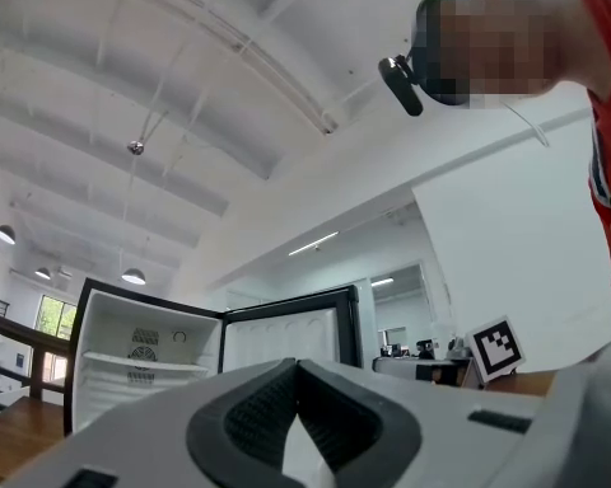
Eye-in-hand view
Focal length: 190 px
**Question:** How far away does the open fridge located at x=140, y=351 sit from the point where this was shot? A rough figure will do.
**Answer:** 0.5m.

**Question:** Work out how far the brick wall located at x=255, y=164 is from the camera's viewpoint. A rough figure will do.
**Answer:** Brick wall not visible.

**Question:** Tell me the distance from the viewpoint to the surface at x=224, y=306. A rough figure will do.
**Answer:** 3.6m.

